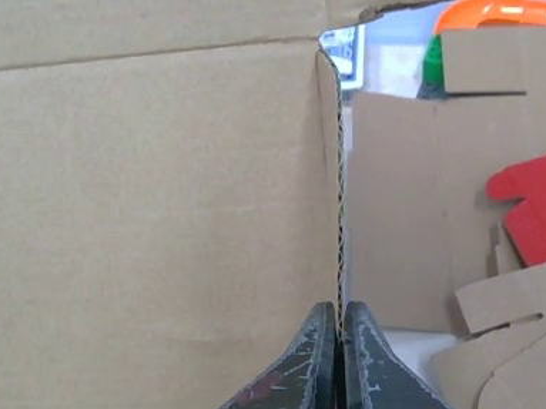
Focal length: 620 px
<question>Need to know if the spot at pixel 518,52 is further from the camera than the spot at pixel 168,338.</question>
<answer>Yes.</answer>
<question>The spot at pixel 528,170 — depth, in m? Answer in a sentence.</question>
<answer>It's roughly 0.367 metres from the lens.</answer>
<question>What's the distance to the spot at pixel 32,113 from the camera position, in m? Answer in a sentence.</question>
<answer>It's about 0.186 metres away.</answer>
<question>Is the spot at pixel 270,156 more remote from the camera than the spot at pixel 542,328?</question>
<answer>No.</answer>
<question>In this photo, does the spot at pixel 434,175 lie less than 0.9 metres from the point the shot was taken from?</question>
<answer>Yes.</answer>
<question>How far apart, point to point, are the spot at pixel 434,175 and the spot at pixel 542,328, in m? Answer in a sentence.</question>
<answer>The distance is about 0.128 metres.</answer>
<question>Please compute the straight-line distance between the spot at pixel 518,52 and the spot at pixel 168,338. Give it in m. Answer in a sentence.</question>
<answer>It comes to 0.360 metres.</answer>
